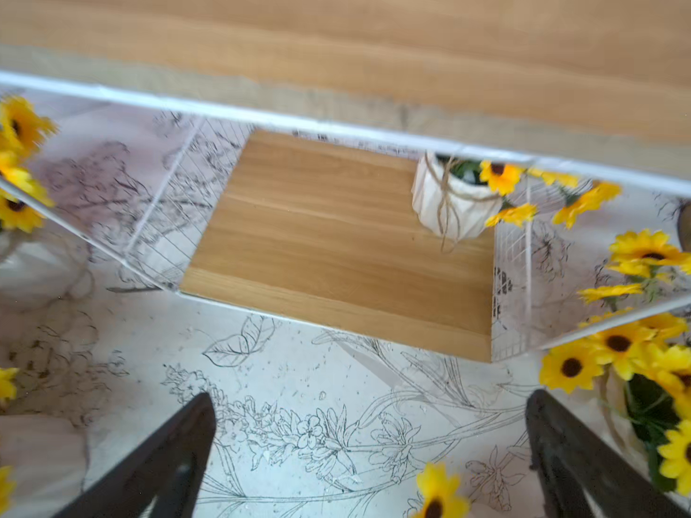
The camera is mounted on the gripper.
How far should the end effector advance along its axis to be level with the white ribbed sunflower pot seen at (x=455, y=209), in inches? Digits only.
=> 7.7
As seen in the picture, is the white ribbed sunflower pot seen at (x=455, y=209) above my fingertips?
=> yes
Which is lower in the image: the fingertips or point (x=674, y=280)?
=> the fingertips
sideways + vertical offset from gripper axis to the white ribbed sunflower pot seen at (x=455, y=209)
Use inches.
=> 2.8 right / 0.8 down
